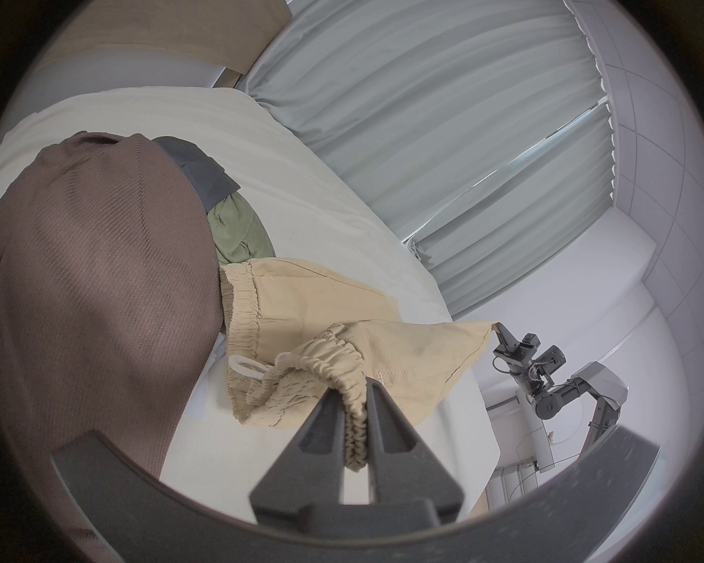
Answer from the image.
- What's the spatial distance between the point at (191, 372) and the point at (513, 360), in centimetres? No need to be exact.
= 53
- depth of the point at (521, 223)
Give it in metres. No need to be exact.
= 1.25
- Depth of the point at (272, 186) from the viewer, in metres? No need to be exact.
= 0.39
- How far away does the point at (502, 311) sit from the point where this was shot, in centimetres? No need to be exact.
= 173
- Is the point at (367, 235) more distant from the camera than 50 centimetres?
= Yes
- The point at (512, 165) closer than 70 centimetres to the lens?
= No
